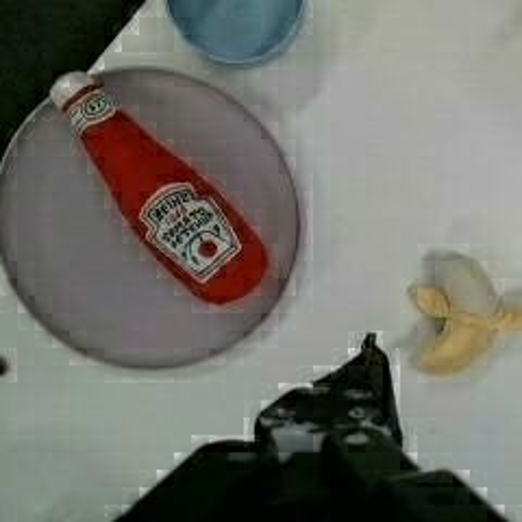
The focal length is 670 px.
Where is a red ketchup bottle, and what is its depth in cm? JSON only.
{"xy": [157, 203], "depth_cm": 51.2}
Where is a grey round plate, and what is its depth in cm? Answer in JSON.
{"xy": [61, 294], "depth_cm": 56.8}
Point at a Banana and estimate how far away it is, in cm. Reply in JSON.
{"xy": [470, 316], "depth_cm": 56.1}
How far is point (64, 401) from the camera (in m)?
0.578
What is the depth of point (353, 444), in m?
0.107
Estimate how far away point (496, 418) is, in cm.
57.7
